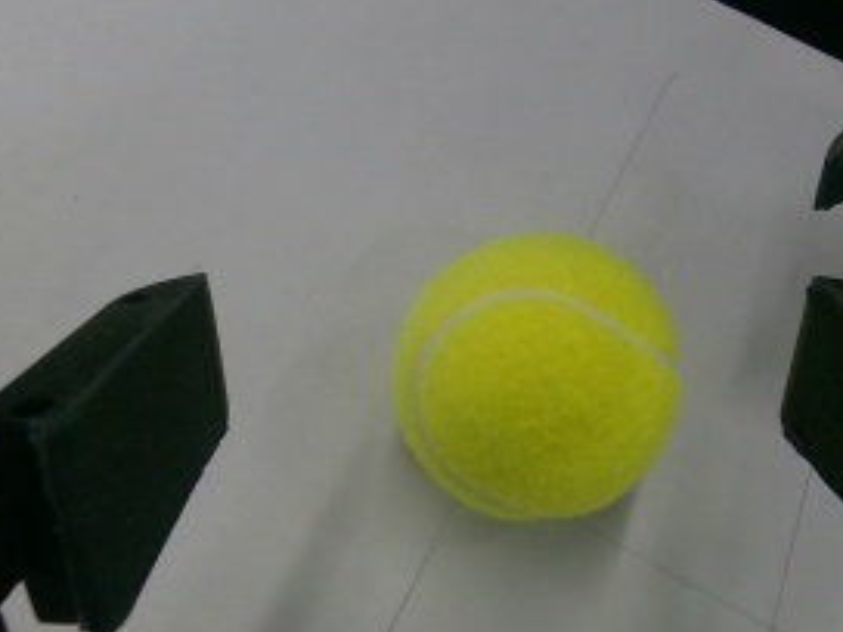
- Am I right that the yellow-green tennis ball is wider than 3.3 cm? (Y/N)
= Y
